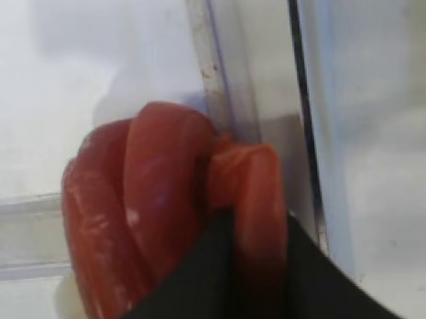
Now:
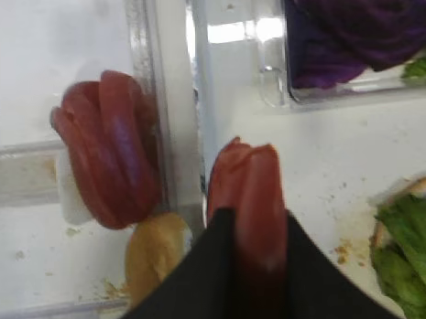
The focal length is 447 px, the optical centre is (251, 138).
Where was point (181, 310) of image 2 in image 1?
on the gripper
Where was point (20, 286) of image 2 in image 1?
out of view
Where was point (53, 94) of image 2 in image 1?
[86, 123]
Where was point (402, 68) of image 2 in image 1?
out of view
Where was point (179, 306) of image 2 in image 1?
on the gripper
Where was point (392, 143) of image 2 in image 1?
out of view
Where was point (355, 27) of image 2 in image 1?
out of view
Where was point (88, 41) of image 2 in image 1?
[124, 35]
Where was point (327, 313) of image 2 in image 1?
on the gripper
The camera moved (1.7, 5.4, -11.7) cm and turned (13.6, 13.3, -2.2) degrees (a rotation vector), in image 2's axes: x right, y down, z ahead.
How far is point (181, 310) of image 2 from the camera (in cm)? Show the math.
Match in image 1: it moves with the camera, so can't triangulate
Depth ≈ 7.0 cm
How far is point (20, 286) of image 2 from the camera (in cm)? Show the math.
Match in image 1: out of view, so can't triangulate
Depth ≈ 27.4 cm
